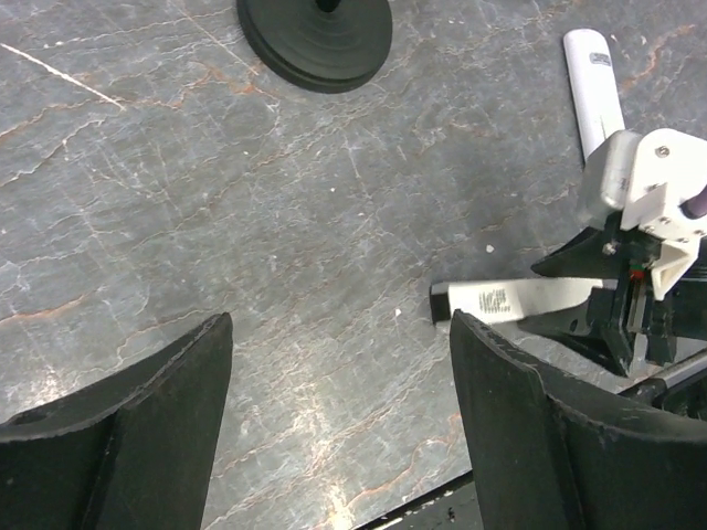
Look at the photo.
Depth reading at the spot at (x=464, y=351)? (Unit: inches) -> 5.2 inches
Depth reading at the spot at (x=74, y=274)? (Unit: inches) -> 10.2 inches
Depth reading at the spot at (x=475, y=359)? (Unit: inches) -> 4.8 inches
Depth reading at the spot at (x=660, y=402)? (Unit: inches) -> 16.5 inches
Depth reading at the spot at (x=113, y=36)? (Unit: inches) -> 11.3 inches
